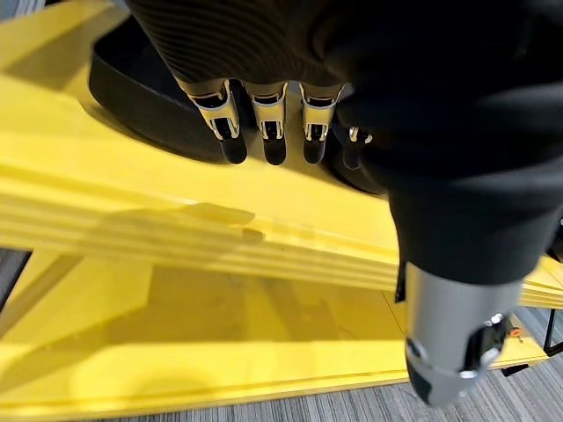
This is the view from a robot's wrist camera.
1. depth of the spot at pixel [91, 365]
I need it in cm. Tell me briefly.
39.5cm, roughly.
2. How far off is the spot at pixel [18, 237] from the spot at pixel [507, 301]? I need it in cm. Tell me briefly.
About 24.4cm.
3. How far is the spot at pixel [350, 267] from the spot at pixel [358, 120]? I need it in cm. Tell me briefly.
approx 21.8cm
4. I'm checking: the spot at pixel [358, 120] further than 10cm from the camera? Yes or no?
No.
5. what is distance of the spot at pixel [456, 191] to the camera
I need it in cm. Answer in a sentence.
The depth is 5.1cm.
6. checking depth order, the spot at pixel [350, 267] or the spot at pixel [507, 301] nearer the camera? Tell me briefly.
Looks like the spot at pixel [507, 301].
